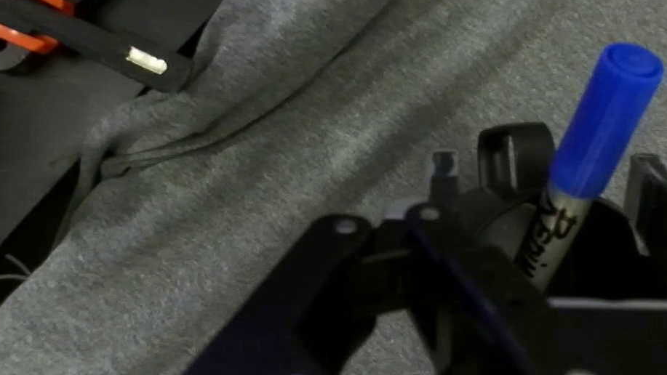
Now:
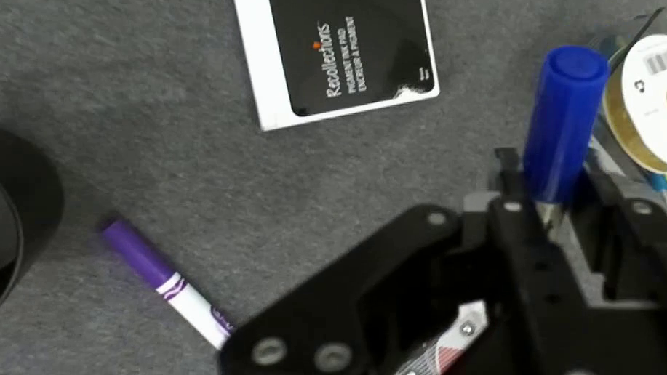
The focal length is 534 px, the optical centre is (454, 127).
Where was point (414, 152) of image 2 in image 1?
out of view
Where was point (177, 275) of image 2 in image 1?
out of view
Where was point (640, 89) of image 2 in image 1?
out of view
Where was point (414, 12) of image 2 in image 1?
out of view
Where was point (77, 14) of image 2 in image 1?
hidden
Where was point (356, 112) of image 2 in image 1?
out of view
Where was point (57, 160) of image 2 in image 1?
hidden
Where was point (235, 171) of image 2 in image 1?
out of view
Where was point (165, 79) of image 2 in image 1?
hidden
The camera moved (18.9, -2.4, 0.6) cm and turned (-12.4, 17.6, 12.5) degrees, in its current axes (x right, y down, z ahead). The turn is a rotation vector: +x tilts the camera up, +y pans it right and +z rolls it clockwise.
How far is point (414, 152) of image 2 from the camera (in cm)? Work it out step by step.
In image 1: out of view, so can't triangulate
Estimated depth ≈ 39.3 cm
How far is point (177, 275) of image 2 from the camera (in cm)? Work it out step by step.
In image 1: out of view, so can't triangulate
Estimated depth ≈ 32.0 cm
